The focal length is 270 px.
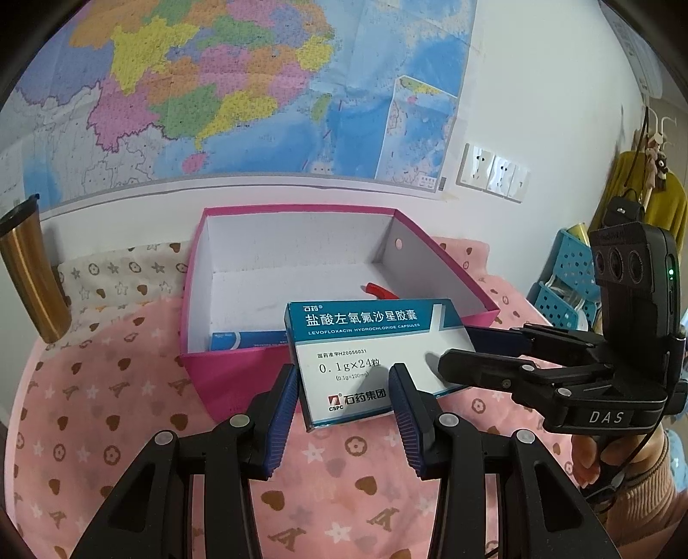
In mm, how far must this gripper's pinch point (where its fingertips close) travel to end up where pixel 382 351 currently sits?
22

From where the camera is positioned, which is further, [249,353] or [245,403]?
[245,403]

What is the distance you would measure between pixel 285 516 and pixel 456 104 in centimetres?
59.5

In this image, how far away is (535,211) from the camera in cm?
57.0

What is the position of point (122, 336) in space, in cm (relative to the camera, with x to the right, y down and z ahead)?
(-28.1, 4.4, 24.6)

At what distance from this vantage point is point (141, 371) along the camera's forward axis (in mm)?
222

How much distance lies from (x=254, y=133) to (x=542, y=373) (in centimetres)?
38.9

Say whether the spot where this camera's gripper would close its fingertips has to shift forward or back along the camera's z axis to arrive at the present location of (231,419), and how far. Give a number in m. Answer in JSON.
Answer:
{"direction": "back", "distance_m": 0.053}

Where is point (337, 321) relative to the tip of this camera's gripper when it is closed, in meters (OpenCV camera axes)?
(-0.004, -0.025, 0.007)

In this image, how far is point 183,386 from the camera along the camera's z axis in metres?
0.226

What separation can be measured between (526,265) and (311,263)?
71.1 centimetres

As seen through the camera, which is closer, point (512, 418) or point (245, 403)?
point (245, 403)

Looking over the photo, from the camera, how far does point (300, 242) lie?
38.7 centimetres

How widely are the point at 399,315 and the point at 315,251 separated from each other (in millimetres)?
279

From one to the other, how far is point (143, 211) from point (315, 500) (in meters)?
0.417

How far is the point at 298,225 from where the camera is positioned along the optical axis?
1.198 feet

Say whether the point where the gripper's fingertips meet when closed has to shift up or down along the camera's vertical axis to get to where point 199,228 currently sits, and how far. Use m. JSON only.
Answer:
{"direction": "up", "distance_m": 0.120}

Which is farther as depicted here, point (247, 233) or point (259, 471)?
point (247, 233)

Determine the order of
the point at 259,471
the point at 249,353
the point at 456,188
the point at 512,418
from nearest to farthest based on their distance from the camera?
the point at 259,471
the point at 249,353
the point at 512,418
the point at 456,188

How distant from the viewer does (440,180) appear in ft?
1.418

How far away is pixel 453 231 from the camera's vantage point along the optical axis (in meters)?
0.521

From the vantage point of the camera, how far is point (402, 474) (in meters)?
0.199

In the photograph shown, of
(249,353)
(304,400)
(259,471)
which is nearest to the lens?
(259,471)

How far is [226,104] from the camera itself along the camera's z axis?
0.247 m

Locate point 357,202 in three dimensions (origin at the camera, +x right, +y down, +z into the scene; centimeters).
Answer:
(2.1, -16.3, 41.3)

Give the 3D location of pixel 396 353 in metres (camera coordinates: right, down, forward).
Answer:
(0.028, 0.028, 0.139)

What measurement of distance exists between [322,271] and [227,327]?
179 millimetres
